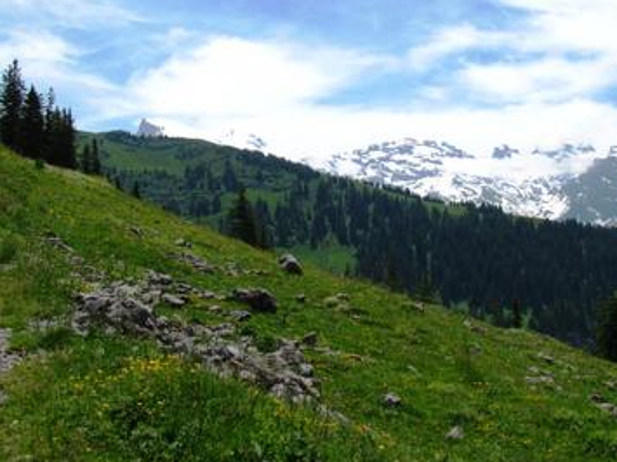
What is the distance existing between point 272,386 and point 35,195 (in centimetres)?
2621

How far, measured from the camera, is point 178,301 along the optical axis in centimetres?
2425

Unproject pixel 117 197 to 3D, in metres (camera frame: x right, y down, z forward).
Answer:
(-13.93, -2.66, 49.13)

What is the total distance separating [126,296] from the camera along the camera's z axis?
21.2m

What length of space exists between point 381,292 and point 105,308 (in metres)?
21.1

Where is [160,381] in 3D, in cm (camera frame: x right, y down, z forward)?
(-284, 292, 1344)

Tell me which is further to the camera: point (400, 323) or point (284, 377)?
point (400, 323)

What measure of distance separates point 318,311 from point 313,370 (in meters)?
8.60

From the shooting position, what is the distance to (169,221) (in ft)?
148

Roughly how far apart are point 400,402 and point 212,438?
8464 mm

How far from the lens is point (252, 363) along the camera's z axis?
16.8 m

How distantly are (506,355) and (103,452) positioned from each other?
2258 cm

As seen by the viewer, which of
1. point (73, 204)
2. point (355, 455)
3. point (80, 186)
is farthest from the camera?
point (80, 186)

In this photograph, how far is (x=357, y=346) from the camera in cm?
2432

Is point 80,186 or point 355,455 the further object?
point 80,186

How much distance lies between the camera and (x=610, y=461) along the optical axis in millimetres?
17080

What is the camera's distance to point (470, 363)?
81.6 ft

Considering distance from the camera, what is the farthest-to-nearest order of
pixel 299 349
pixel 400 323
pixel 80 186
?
pixel 80 186, pixel 400 323, pixel 299 349

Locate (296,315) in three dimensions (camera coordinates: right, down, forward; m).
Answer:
(-0.39, 3.40, 26.81)

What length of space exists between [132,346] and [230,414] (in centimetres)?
476

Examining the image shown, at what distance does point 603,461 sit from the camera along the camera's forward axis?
1709cm

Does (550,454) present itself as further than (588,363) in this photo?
No

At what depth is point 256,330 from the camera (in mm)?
22925
